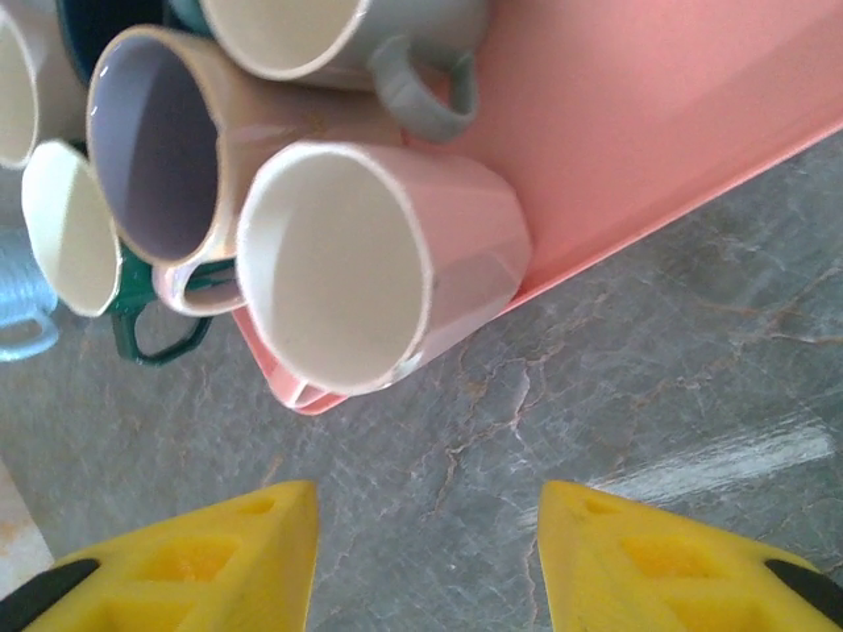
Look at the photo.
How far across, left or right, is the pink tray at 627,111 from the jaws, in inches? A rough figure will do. Right: 3 inches.
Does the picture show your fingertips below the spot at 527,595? No.
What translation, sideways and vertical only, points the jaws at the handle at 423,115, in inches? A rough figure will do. Left: 0 inches / up: 2 inches.
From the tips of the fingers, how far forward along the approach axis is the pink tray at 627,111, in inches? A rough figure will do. 6 inches.
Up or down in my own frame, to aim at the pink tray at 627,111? Up.
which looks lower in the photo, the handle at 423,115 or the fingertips The fingertips.
